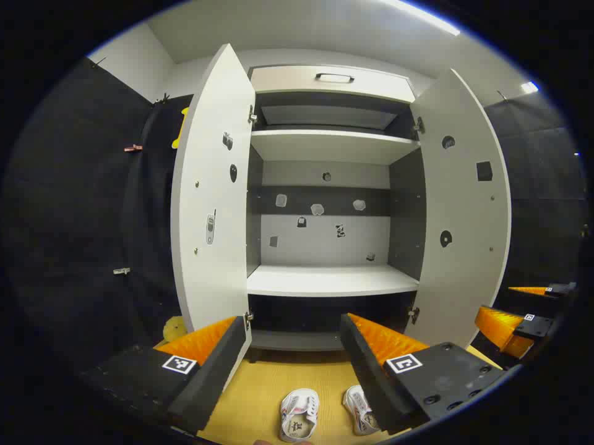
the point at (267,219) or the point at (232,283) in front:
The point at (232,283)
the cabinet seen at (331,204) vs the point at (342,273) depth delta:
4.7in
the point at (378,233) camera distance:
27.1in
